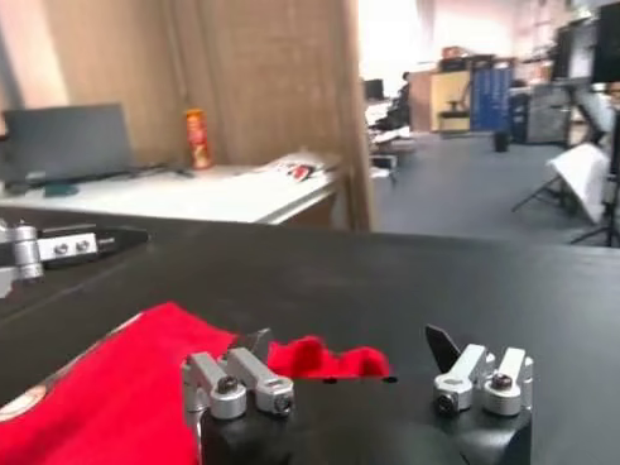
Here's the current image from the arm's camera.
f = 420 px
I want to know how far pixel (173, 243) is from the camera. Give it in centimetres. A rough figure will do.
The distance from the camera to pixel (173, 243) is 74 centimetres.
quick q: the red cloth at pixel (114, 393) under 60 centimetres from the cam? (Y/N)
Y.
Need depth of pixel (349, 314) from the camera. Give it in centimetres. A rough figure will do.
The depth at pixel (349, 314) is 44 centimetres.
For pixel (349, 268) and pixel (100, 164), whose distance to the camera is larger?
When pixel (349, 268) and pixel (100, 164) are compared by camera distance, the farther is pixel (100, 164).
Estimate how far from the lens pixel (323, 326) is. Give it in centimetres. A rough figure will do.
The distance from the camera to pixel (323, 326) is 43 centimetres.
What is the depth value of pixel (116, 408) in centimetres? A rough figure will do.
The depth at pixel (116, 408) is 31 centimetres.
